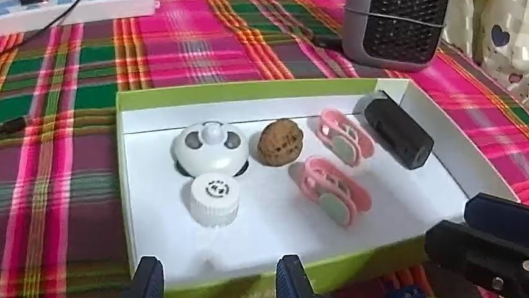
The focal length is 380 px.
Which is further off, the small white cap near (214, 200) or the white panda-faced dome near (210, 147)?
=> The white panda-faced dome
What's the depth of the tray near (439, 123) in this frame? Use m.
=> Approx. 0.258 meters
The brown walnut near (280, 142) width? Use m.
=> Approx. 0.029 meters
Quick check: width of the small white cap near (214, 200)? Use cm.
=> Approx. 2.7 centimeters
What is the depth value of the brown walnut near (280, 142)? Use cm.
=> Approx. 22.8 centimeters
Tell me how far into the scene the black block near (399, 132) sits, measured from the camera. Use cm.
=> Approx. 25.1 centimeters
